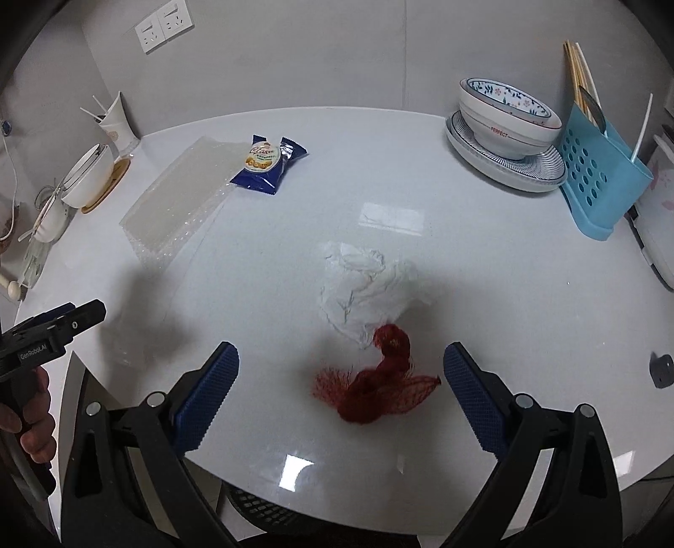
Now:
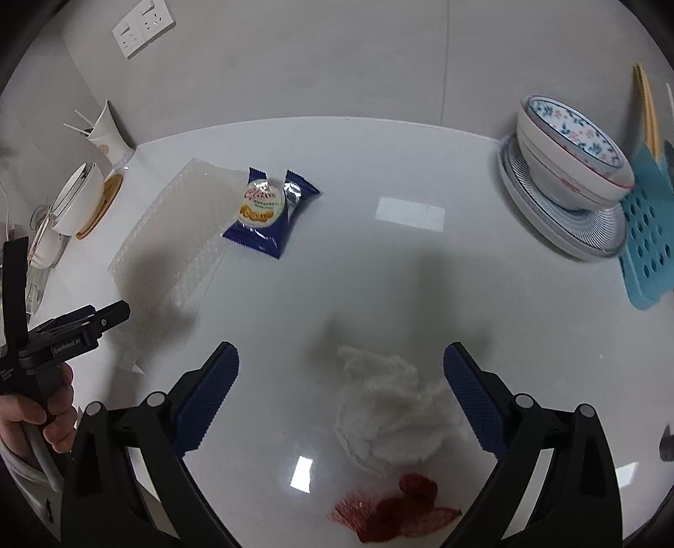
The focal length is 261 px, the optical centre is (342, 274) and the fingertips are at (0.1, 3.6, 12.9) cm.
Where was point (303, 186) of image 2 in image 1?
[294, 147]
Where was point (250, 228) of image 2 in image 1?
[253, 173]
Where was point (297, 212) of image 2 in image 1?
[289, 165]
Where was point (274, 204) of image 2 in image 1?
[272, 156]
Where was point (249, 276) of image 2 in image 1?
[250, 208]
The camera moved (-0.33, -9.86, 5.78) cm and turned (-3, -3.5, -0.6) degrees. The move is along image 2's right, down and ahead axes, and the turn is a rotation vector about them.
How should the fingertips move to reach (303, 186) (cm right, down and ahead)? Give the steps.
Match in image 1: (294, 147)
Lens distortion: too large to triangulate
Estimated depth ≈ 25.2 cm
Right of the camera ≈ -4.0 cm
Down from the camera ≈ -8.9 cm
From the fingertips = (right, down, depth) - fingertips = (-4.0, -8.9, 25.2) - (0.1, 3.6, 12.9) = (-4.1, -12.5, 12.3) cm
Is that point where the fingertips would close? no
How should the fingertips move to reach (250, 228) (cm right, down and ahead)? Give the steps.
Match in image 1: (253, 173)
Lens distortion: too large to triangulate
Estimated depth ≈ 23.7 cm
Right of the camera ≈ -8.9 cm
Down from the camera ≈ -4.5 cm
From the fingertips = (right, down, depth) - fingertips = (-8.9, -4.5, 23.7) - (0.1, 3.6, 12.9) = (-9.0, -8.1, 10.8) cm
Is that point where the fingertips would close? no
